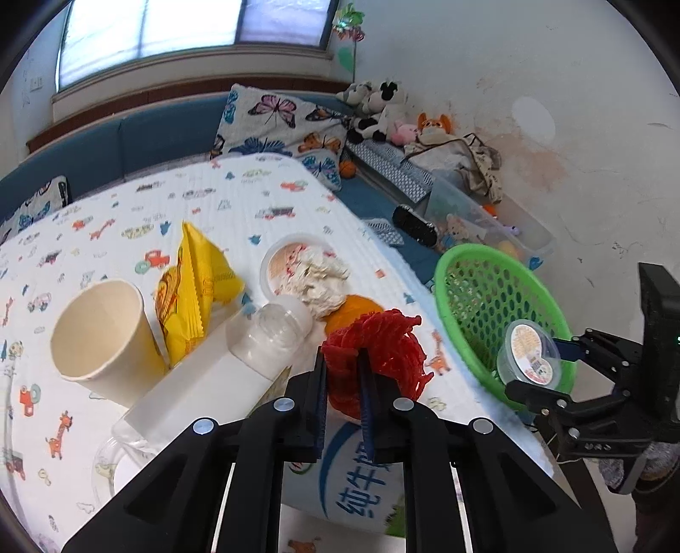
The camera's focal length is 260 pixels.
Input: the camera and the spot at pixel <394, 262> less than 0.6 metres apart? Answer yes or no.
Output: yes
Input: Of the spot at pixel <321, 192> and the spot at pixel <443, 424>, which is a longer way from the camera?
Output: the spot at pixel <321, 192>
Input: What depth does the camera see the spot at pixel <358, 163> at?
Output: 1.164 metres
Input: Distance between the spot at pixel <443, 424> and the spot at pixel <451, 286> please
Output: 0.370 metres
Input: please estimate depth for the spot at pixel <451, 286>
Output: 0.399 metres
Input: What's the distance to the spot at pixel <271, 243> from the camera position?
Output: 0.292 metres
